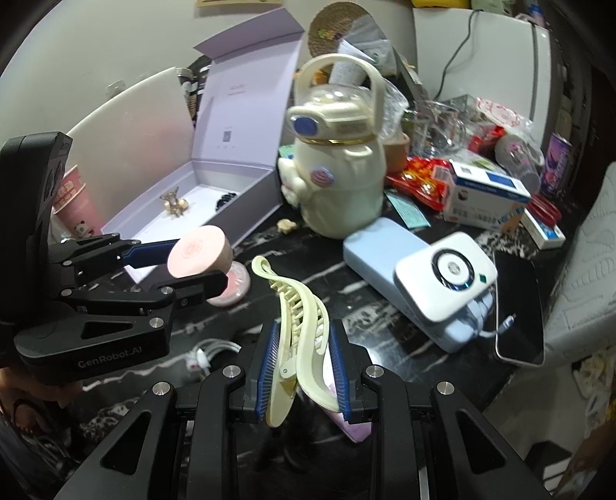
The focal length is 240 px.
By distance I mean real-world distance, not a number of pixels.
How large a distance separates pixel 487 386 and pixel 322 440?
14.7 cm

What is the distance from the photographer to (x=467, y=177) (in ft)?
0.719

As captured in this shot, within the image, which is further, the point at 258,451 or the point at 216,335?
the point at 216,335

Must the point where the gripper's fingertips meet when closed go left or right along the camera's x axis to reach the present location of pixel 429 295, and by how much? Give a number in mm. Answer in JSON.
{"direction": "right", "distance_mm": 93}

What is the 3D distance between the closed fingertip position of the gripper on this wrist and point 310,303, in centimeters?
2.3

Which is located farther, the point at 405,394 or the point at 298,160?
the point at 298,160

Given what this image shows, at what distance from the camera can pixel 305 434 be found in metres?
0.144

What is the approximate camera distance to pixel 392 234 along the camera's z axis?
23.1 cm

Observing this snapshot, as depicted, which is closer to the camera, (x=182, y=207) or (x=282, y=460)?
(x=282, y=460)

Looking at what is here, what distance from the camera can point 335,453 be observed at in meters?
0.131

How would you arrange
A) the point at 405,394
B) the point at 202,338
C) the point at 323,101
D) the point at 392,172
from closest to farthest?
the point at 405,394 → the point at 323,101 → the point at 202,338 → the point at 392,172

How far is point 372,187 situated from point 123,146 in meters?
0.428

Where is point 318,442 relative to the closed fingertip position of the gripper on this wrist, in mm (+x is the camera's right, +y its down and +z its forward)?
(10, 97, 9)

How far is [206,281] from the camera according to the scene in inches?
5.51

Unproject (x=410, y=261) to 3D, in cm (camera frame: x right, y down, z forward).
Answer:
(8.6, -0.1, 17.7)

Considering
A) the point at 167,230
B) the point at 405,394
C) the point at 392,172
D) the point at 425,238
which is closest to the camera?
the point at 405,394

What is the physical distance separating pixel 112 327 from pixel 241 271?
172 mm

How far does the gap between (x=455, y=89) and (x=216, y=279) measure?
89.1cm

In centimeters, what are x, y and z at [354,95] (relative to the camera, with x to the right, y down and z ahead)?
(4.6, -15.2, 17.4)

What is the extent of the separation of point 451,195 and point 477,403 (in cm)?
23.6

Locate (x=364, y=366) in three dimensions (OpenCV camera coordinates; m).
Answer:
(0.023, 0.039, 0.081)

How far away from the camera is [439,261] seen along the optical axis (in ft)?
0.564

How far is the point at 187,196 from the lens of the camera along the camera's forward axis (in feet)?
1.344

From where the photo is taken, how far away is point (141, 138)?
0.314 m

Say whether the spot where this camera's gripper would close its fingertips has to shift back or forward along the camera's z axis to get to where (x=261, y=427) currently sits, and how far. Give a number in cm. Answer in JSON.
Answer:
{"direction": "forward", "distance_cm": 2.1}

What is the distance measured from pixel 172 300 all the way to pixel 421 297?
16.4cm

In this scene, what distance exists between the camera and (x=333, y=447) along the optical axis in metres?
0.134
